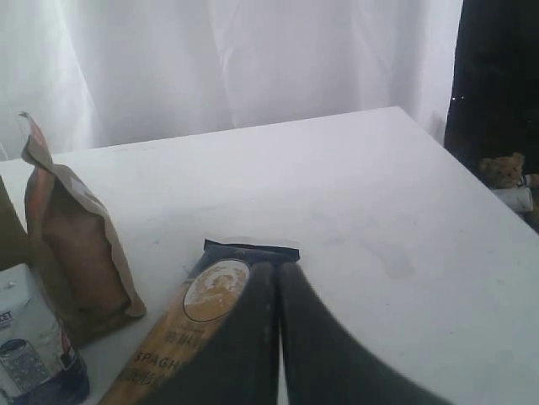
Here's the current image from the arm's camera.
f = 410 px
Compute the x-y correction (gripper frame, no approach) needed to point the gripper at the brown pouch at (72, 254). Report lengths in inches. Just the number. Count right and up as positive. [-5.8, -3.4]
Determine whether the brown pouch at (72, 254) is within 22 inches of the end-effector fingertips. yes
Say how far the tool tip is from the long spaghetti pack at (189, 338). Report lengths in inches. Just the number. 8.5
